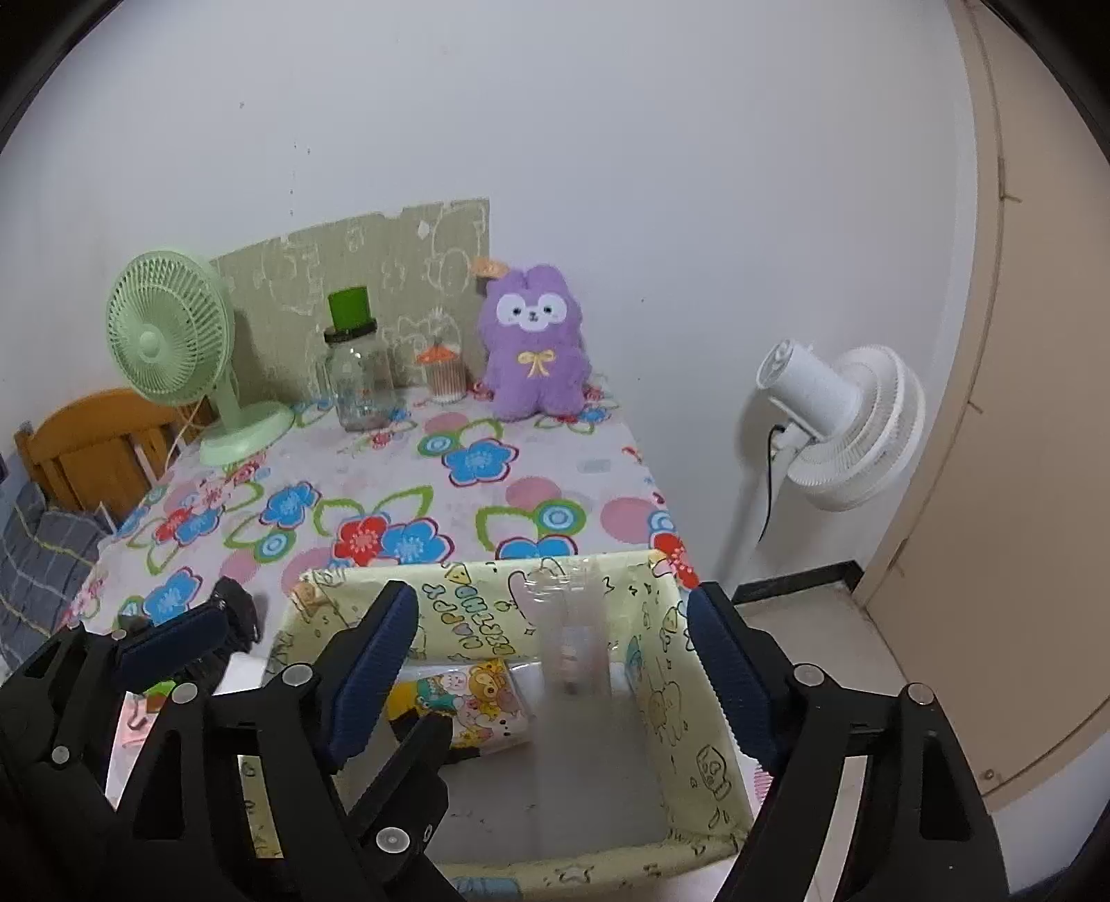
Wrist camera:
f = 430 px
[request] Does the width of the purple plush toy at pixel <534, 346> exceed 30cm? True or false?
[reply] False.
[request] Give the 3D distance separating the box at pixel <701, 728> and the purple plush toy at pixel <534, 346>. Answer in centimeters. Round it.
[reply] 46cm.
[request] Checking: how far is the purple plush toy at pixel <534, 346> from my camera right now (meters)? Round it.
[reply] 0.51m.
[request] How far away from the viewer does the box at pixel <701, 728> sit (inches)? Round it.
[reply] 6in.
